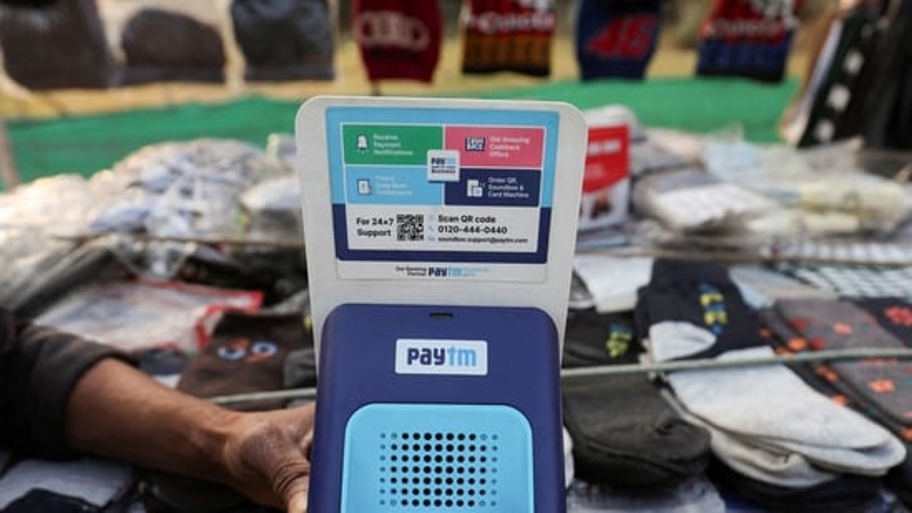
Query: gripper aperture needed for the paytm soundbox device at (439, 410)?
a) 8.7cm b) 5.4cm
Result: a
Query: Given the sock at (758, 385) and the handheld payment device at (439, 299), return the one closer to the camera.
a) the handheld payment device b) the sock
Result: a
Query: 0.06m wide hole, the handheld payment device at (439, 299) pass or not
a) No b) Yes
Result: a
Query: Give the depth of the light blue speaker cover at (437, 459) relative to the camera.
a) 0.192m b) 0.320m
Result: b
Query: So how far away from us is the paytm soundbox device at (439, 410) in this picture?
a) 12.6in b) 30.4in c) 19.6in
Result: a
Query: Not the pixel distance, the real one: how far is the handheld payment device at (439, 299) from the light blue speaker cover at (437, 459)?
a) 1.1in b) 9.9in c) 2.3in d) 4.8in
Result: c
